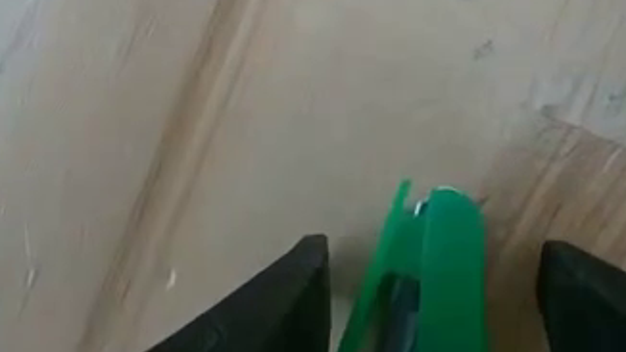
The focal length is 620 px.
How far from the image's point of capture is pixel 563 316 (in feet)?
0.302

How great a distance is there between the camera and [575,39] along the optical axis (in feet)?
0.385

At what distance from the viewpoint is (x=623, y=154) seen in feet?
0.379

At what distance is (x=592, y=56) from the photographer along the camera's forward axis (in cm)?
11.7

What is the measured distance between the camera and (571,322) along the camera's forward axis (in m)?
0.089

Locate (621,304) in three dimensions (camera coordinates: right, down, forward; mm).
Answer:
(39, 16, 76)

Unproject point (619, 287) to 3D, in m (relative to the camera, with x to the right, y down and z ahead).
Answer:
(0.042, 0.015, 0.081)

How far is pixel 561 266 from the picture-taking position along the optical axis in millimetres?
93

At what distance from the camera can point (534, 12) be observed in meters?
0.119

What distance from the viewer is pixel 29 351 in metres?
0.138
